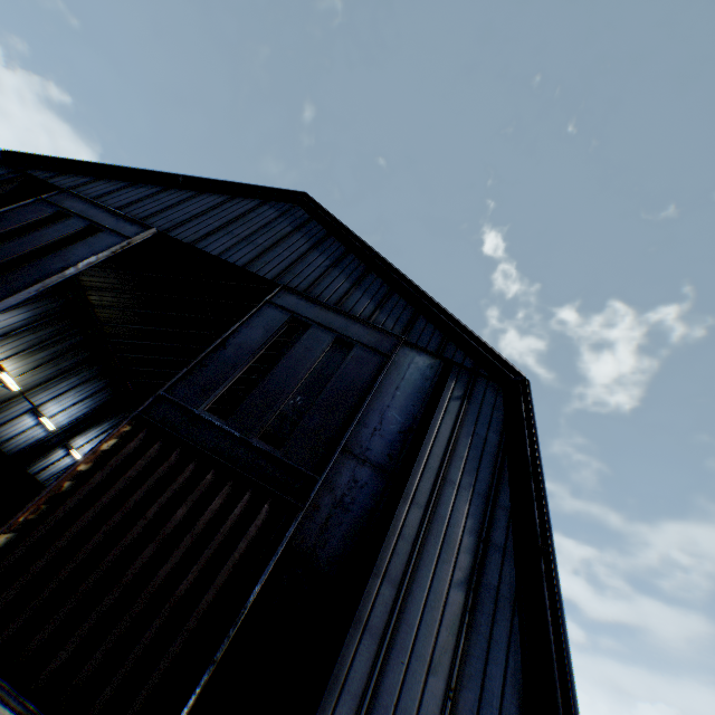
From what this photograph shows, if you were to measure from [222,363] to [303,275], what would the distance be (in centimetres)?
506

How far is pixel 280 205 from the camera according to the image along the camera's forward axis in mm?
16656

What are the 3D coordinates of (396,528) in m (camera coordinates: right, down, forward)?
(0.84, 3.74, 7.79)

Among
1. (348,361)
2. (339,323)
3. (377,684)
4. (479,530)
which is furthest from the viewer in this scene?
(339,323)

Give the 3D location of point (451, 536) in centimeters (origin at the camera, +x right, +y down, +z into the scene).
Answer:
(208, 394, 786)

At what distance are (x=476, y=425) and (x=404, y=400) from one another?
209 centimetres

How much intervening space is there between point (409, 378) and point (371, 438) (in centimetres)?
245

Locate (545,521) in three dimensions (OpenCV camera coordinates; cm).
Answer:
(423, 368, 803)

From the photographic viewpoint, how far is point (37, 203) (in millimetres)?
13484

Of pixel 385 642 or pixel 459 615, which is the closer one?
pixel 385 642

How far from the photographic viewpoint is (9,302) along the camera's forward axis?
33.3 ft

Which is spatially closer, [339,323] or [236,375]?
[236,375]

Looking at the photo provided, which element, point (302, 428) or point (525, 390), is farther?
point (525, 390)

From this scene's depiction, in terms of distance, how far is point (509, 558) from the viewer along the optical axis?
7.75 metres

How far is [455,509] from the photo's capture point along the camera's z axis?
27.1 feet

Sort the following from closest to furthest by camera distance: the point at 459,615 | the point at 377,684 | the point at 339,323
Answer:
the point at 377,684 → the point at 459,615 → the point at 339,323

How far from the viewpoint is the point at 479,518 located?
27.0ft

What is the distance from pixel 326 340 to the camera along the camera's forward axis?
11039 millimetres

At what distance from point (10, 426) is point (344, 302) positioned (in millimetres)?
24111

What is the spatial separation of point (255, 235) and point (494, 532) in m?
13.3

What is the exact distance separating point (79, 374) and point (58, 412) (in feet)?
10.3

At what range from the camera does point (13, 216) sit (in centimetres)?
1277

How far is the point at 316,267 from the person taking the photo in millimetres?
13797
